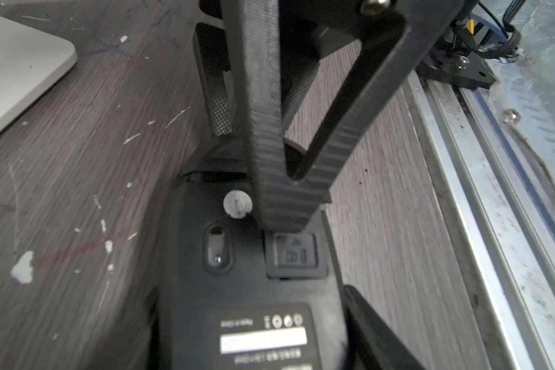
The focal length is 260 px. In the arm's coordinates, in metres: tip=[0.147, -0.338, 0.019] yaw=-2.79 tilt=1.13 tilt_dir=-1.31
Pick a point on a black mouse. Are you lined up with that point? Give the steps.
Black mouse: pixel (247, 294)
Where the gripper would land if lowered vertically: (248, 302)
Gap right in the image ≈ -0.005 m
Gap up in the image ≈ -0.002 m
Image right, in the arm's axes = (cos(yaw), sin(yaw)) = (cos(-2.79), sin(-2.79)) = (-0.939, -0.344)
Image up, in the arm's axes = (-sin(yaw), cos(yaw)) = (0.344, -0.939)
Move = gap right × image right + gap up × image up = -0.005 × (-0.939, -0.344) + (-0.002) × (0.344, -0.939) = (0.004, 0.004) m
Goal = tip + move = (0.147, -0.338) + (0.004, 0.004) = (0.151, -0.334) m
Distance to move = √(0.004² + 0.004²) = 0.006 m
Lined up (within 0.02 m)? 0.006 < 0.02, so yes
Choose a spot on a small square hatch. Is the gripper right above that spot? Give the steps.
Small square hatch: pixel (295, 254)
Where the gripper would land if lowered vertically: (248, 302)
Gap right in the image ≈ 0.009 m
Gap up in the image ≈ 0.008 m
Image right, in the arm's axes = (cos(yaw), sin(yaw)) = (cos(-2.79), sin(-2.79)) = (-0.939, -0.344)
Image up, in the arm's axes = (-sin(yaw), cos(yaw)) = (0.344, -0.939)
Move = gap right × image right + gap up × image up = 0.009 × (-0.939, -0.344) + 0.008 × (0.344, -0.939) = (-0.006, -0.011) m
Goal = tip + move = (0.147, -0.338) + (-0.006, -0.011) = (0.141, -0.349) m
Distance to move = √((-0.006)² + (-0.011)²) = 0.013 m
Lined up (within 0.02 m)? 0.013 < 0.02, so yes
